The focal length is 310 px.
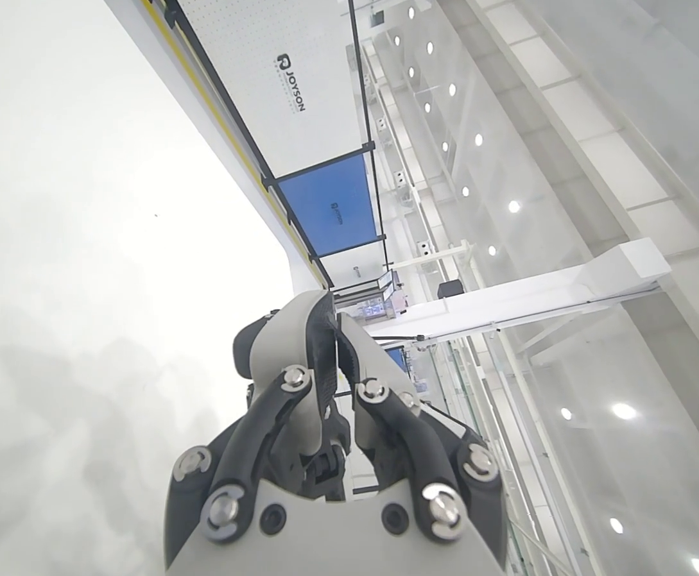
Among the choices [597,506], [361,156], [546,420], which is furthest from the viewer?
[546,420]

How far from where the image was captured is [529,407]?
4.885 meters

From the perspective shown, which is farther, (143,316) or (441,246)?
(441,246)

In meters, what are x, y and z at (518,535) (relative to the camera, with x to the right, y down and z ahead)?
(2.797, 4.078, 4.521)

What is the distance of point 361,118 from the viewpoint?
2.685 m

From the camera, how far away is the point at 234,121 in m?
2.217

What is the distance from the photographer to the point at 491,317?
12.119ft

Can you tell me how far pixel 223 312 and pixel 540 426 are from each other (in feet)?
19.493

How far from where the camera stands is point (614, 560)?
3411 mm

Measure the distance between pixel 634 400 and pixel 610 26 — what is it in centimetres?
414.0

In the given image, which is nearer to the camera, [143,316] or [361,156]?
[143,316]

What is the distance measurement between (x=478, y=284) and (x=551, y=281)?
2.210m

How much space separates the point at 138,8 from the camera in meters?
1.447

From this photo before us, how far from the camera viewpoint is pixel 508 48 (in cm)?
433.3

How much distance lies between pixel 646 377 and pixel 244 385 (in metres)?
4.539

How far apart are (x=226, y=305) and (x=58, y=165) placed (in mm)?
224

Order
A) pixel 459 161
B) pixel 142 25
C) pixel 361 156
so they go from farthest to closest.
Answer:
pixel 459 161
pixel 361 156
pixel 142 25

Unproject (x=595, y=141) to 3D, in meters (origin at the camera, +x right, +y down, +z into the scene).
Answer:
(2.857, -1.704, 3.632)

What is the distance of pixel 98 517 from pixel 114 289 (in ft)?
0.534

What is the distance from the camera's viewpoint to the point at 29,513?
0.128 metres

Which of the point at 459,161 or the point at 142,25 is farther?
the point at 459,161

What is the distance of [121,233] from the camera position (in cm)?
25.1

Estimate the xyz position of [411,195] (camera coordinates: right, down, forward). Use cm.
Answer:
(127.0, -190.5, 625.6)
